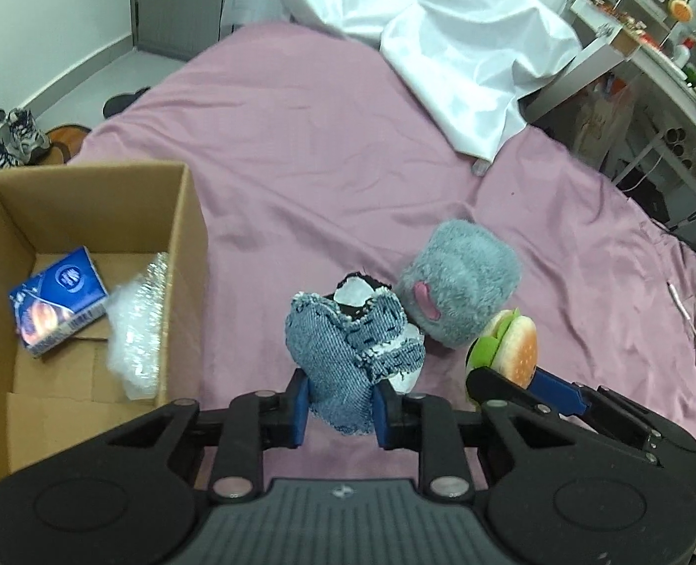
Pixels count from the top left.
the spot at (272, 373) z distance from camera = 23.6 centimetres.
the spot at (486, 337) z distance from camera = 18.9 centimetres.
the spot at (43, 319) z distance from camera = 18.0 centimetres.
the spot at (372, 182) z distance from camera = 33.9 centimetres.
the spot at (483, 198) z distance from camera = 35.4 centimetres.
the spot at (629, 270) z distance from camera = 39.2 centimetres.
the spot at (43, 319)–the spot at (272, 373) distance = 16.3 centimetres.
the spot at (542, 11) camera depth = 45.1 centimetres.
